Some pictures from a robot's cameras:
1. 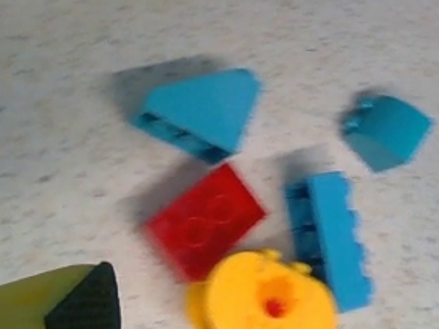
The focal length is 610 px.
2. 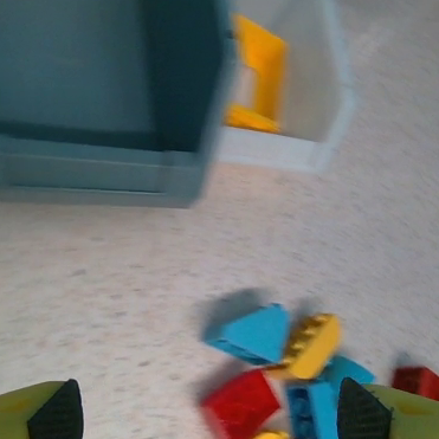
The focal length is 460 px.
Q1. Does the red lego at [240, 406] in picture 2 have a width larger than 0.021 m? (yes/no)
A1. yes

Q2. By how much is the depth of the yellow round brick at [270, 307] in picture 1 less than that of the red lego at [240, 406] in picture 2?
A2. 0.050 m

